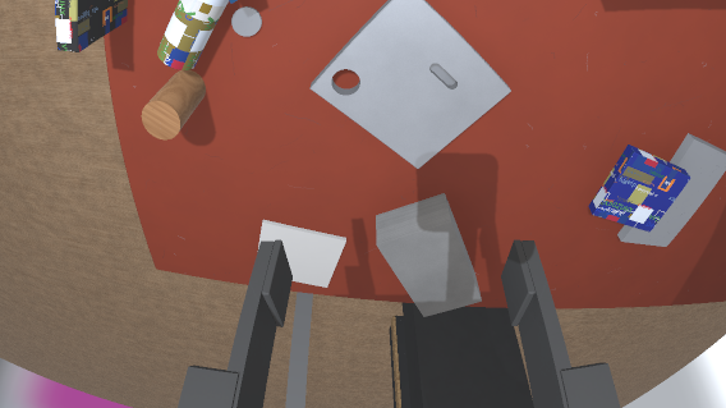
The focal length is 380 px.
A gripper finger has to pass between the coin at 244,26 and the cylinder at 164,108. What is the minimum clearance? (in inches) 1.6
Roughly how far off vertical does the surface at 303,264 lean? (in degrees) 90
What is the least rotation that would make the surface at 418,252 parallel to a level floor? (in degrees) 0
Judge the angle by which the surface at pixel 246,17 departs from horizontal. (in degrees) 0
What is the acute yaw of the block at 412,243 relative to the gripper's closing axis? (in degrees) 68
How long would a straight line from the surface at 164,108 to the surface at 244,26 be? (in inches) 2.6
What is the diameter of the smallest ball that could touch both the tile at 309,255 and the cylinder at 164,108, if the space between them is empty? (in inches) 4.4
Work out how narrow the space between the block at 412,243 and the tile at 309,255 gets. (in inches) 1.3
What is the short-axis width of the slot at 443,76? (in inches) 0.3
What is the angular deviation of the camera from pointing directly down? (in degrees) 42
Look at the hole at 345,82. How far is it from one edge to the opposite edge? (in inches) 0.7
